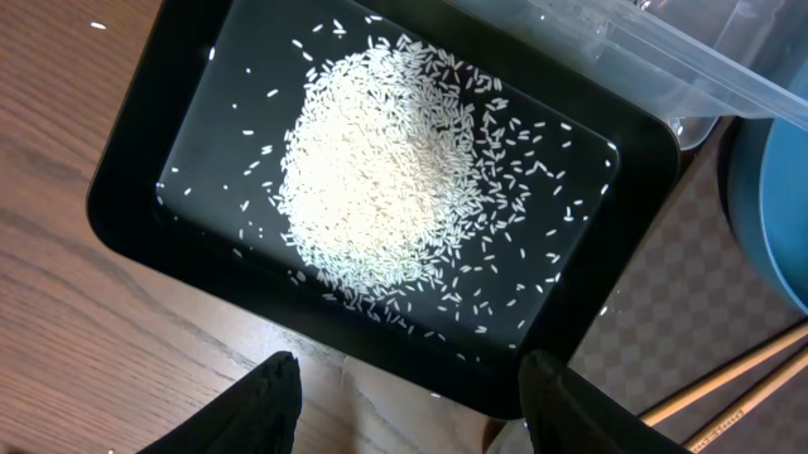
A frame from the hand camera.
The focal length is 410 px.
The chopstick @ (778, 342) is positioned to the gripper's right.
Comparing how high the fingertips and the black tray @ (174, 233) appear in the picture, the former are lower.
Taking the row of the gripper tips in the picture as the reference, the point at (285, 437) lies below it.
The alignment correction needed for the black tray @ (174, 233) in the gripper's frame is 142 mm left and 41 mm down.
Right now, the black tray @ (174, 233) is 211 mm from the gripper tips.
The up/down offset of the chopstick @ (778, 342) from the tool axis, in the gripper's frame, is 120 mm down.
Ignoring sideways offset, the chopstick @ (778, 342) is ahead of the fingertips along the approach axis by 145 mm.
